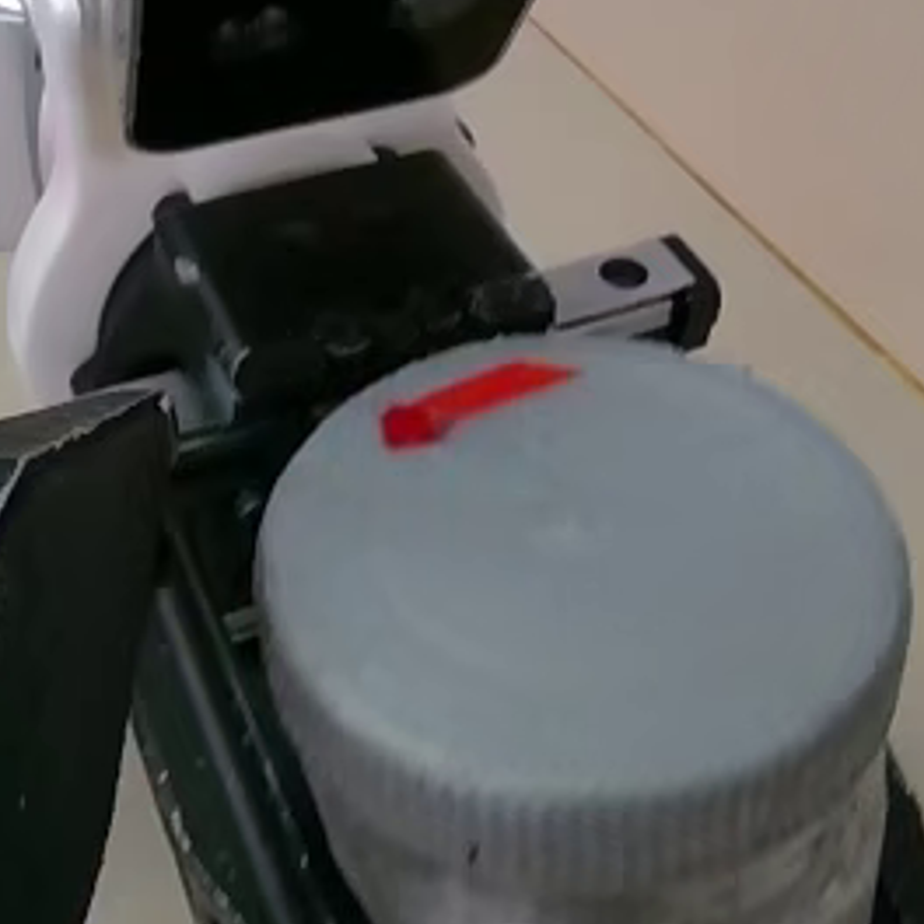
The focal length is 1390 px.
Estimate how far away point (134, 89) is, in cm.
12.3
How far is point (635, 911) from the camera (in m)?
0.087
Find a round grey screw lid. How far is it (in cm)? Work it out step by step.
Position in the image: (582, 572)
Edges: (264, 614), (908, 614)
Apparent span = 908 - 264 = 644 px
Actual span ≈ 4.6 cm
Distance = focal length · actual span / apparent span = 1390 · 4.6 / 644 = 9.9 cm
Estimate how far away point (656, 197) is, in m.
0.487
